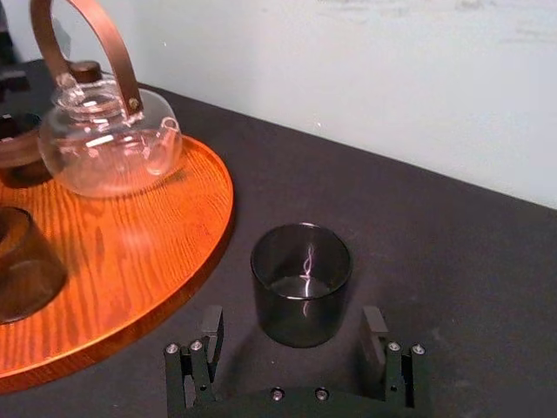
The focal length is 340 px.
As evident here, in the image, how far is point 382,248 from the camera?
0.300 m

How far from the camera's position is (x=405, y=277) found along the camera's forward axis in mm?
275

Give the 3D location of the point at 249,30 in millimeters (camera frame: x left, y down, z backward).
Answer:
(41, -239, -442)

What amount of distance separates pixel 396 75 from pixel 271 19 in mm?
170

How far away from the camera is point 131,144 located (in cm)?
32.6

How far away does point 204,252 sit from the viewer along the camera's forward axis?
295 mm

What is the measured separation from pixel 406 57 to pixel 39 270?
37.8 cm

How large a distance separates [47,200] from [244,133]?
0.245 m

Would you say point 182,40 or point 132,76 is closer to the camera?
point 132,76

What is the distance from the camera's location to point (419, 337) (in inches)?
9.26

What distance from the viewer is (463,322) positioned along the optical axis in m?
0.243

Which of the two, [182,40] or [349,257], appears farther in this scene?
[182,40]

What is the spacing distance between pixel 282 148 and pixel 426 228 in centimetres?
20.2

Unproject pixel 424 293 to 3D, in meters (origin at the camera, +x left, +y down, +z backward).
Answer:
(-0.111, 0.061, -0.264)

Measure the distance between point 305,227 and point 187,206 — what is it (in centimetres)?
15.1

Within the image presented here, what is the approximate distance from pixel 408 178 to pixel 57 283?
34.8cm

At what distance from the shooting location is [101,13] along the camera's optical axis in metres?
0.273

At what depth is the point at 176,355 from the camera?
0.148m

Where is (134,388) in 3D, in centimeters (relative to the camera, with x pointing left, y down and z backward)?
(9.2, 11.0, -21.4)

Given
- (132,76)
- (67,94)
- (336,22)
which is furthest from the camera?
(336,22)

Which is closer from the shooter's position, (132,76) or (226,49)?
(132,76)

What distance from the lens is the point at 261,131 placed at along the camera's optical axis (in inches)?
18.68

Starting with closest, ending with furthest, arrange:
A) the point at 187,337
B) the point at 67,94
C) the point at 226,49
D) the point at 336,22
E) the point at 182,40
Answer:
the point at 187,337 → the point at 67,94 → the point at 336,22 → the point at 226,49 → the point at 182,40
